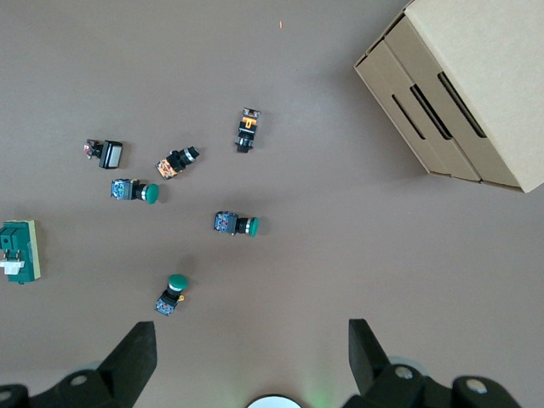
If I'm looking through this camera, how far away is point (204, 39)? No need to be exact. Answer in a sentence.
The distance from the camera to point (204, 39) is 58 centimeters.
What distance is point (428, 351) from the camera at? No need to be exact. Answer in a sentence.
In camera coordinates, point (428, 351) has a depth of 67 centimeters.
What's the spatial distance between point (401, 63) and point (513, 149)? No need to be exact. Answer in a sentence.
The 3D distance between point (401, 63) and point (513, 149) comes to 17 centimeters.
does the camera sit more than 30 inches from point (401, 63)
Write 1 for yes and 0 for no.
0
